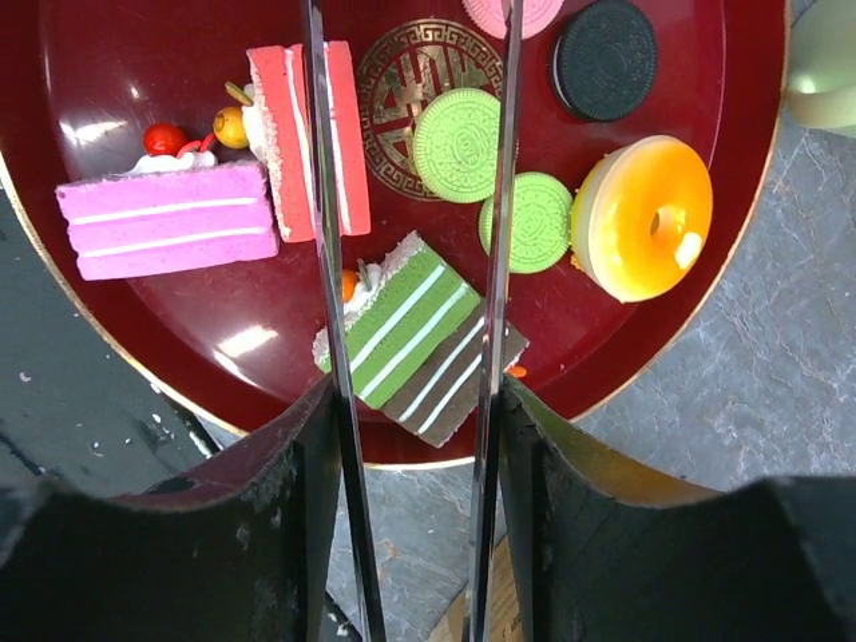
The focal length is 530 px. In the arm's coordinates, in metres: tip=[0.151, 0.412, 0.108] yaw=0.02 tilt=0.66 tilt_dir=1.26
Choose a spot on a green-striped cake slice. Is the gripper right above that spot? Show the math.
Green-striped cake slice: pixel (423, 301)
Spot straight below the gripper: (380, 328)
Offset right in the picture ≈ 0.017 m
Offset up in the picture ≈ 0.010 m
Picture right, in the arm's axes = (cos(yaw), sin(yaw)) = (cos(0.02), sin(0.02)) = (1.000, 0.020)
Picture up, in the arm's axes = (-sin(yaw), cos(yaw)) = (-0.020, 1.000)
Move = offset right * picture right + offset up * picture up = 0.017 * (1.000, 0.020) + 0.010 * (-0.020, 1.000) = (0.017, 0.010) m
New position = tip + move = (0.151, 0.412) + (0.017, 0.010) = (0.168, 0.422) m
Distance to move = sqrt(0.017^2 + 0.010^2) = 0.01972 m
Lined up (within 0.02 m)? 0.01972 < 0.02, so yes
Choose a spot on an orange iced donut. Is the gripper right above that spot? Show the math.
Orange iced donut: pixel (644, 206)
Spot straight below the gripper: (380, 328)
Offset right in the picture ≈ 0.108 m
Offset up in the picture ≈ 0.046 m
Picture right, in the arm's axes = (cos(yaw), sin(yaw)) = (cos(0.02), sin(0.02)) = (1.000, 0.020)
Picture up, in the arm's axes = (-sin(yaw), cos(yaw)) = (-0.020, 1.000)
Move = offset right * picture right + offset up * picture up = 0.108 * (1.000, 0.020) + 0.046 * (-0.020, 1.000) = (0.107, 0.048) m
New position = tip + move = (0.151, 0.412) + (0.107, 0.048) = (0.258, 0.460) m
Distance to move = sqrt(0.107^2 + 0.048^2) = 0.117 m
Lined up (within 0.02 m)? 0.117 >= 0.02, so no
